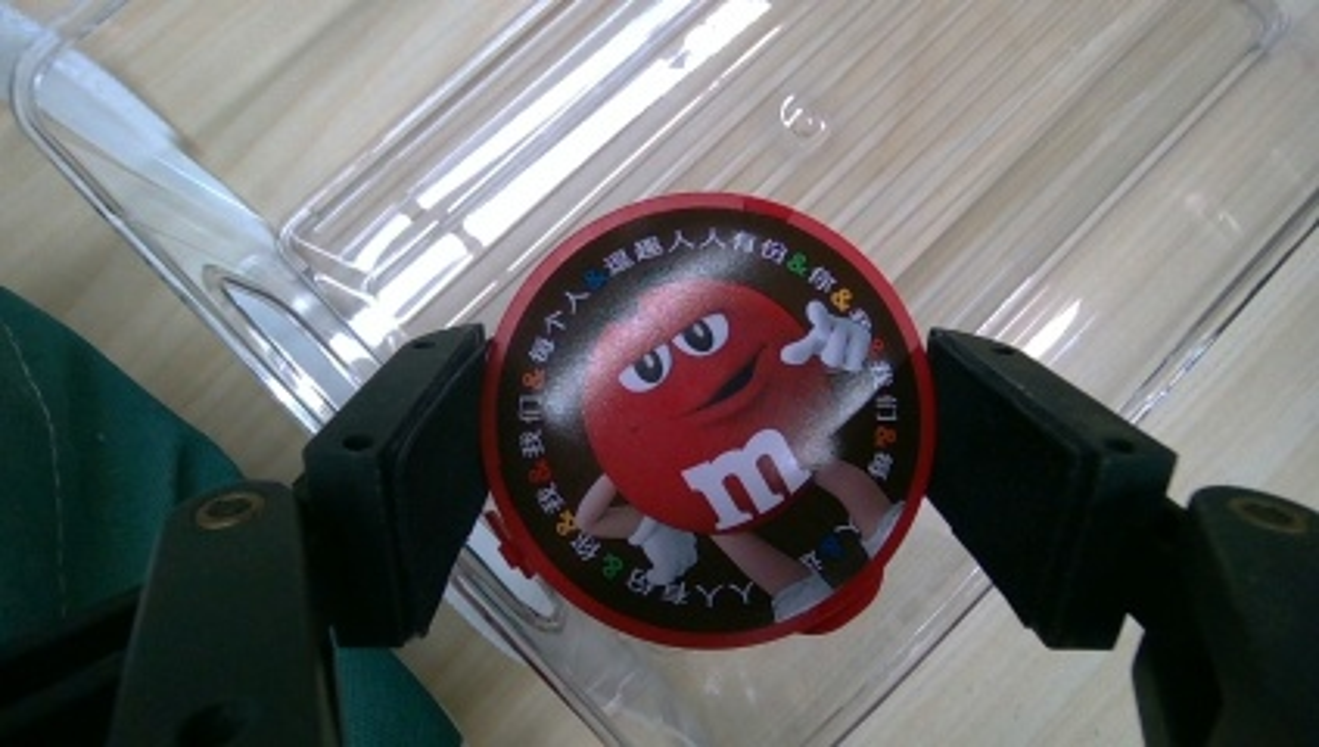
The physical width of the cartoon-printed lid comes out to 5.5 centimeters.
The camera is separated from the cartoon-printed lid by 8.0 centimeters.
